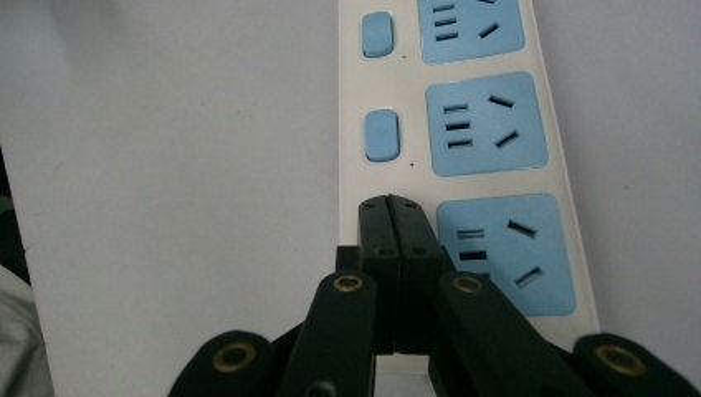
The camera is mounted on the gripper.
<question>For the spot at pixel <301, 253> and the spot at pixel <386, 258>, which is farther from the camera? Answer in a sentence.</question>
<answer>I think the spot at pixel <301, 253>.</answer>
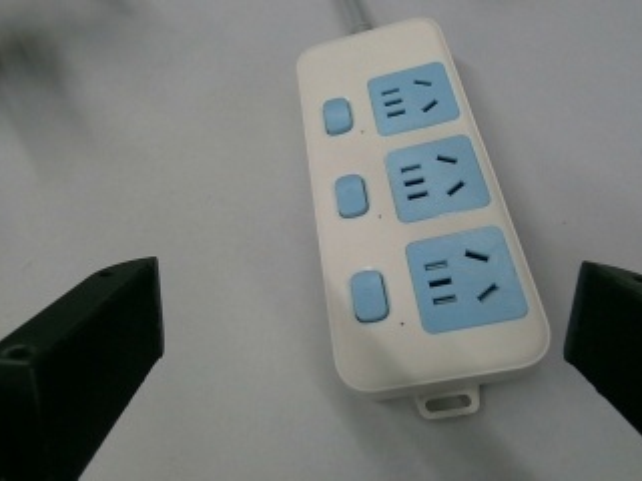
<question>For the spot at pixel <199, 431> and the spot at pixel <39, 95>, which is farther from the camera? Answer in a sentence.</question>
<answer>I think the spot at pixel <39, 95>.</answer>
